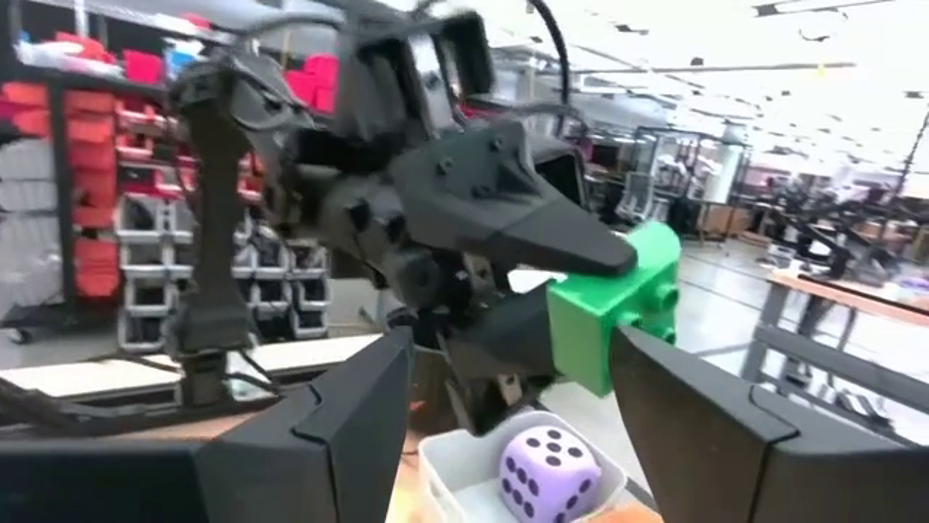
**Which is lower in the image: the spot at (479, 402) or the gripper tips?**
The spot at (479, 402) is lower in the image.

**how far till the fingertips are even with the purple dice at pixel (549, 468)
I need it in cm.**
The purple dice at pixel (549, 468) is 28.0 centimeters ahead.

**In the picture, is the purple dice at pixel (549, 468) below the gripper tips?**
Yes.

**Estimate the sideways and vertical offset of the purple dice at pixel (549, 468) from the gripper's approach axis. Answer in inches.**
The in-plane displacement from the gripper axis to the purple dice at pixel (549, 468) amounts to 2.9 inches right and 12.2 inches down.

